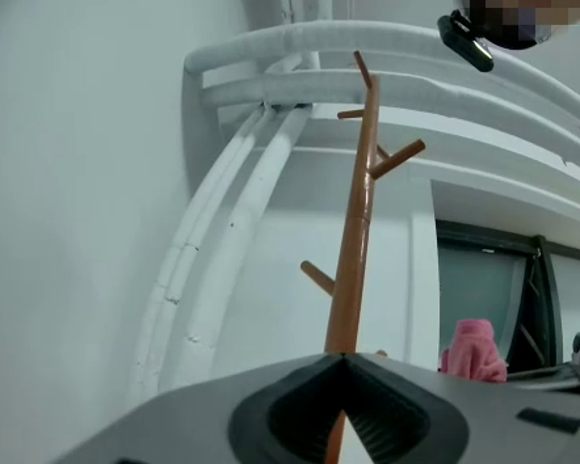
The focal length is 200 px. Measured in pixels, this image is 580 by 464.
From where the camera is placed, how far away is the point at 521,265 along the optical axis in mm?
635

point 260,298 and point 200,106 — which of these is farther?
point 200,106

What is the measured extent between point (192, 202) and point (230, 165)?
0.190m

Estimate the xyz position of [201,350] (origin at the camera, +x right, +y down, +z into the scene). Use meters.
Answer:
(-0.203, 0.246, 0.382)

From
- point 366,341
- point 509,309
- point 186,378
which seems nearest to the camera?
point 186,378

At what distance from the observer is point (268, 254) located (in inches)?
28.85

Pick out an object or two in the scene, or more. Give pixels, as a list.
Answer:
- pole (352, 253)

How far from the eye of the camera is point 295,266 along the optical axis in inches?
26.89

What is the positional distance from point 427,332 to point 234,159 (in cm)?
90.0

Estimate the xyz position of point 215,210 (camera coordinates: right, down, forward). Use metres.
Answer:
(-0.235, -0.071, 0.642)

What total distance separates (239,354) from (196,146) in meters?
0.950

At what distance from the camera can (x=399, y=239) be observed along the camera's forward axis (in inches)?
25.00

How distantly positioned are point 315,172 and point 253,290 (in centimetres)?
56.6

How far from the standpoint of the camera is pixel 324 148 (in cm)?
95.8

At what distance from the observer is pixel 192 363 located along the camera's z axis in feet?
1.204

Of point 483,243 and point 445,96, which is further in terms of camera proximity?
point 483,243

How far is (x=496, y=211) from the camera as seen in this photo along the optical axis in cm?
63.8

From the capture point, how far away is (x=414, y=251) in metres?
0.599
